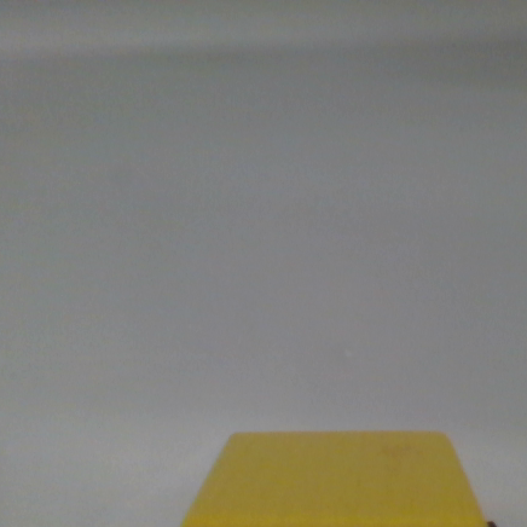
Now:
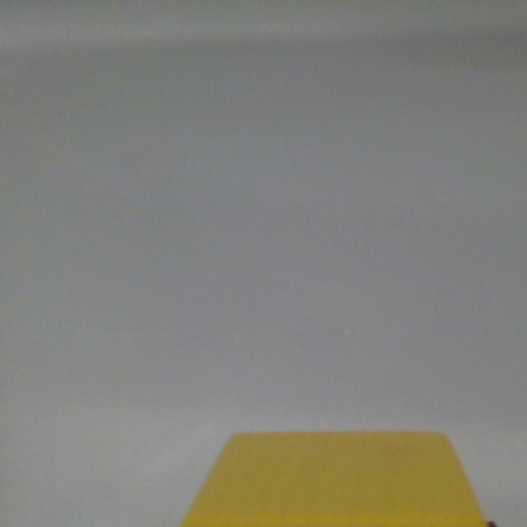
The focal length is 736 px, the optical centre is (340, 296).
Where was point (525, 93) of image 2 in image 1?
out of view
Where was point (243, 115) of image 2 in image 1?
[238, 125]
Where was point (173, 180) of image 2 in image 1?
[163, 194]
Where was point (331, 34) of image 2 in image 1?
[332, 39]
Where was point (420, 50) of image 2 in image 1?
[426, 56]
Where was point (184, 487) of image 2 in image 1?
[174, 518]
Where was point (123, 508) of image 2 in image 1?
out of view
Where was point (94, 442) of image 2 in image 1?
[80, 471]
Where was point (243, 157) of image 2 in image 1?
[238, 169]
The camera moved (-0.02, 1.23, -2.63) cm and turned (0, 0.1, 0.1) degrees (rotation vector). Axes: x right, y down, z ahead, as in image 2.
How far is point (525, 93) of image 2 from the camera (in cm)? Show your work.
In image 1: out of view, so can't triangulate
Depth by eye ≈ 43.8 cm
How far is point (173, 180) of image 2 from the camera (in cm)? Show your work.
In image 1: (163, 194)
Lens distortion: small
With the camera's turn undone = (163, 194) rotated by (0, -0.1, -0.1) degrees = (161, 194)
Disparity in y = 194 − 180 = 14 px
Pixels from centre = 194 − 296 = -102 px
Depth = (focal length × move down − pixels from centre × move ahead) / disparity = (736 × 1.23 − (-102) × (-2.63)) / 14 = (905.28 − 268.26) / 14 = 637.02 / 14 = 45.5 cm
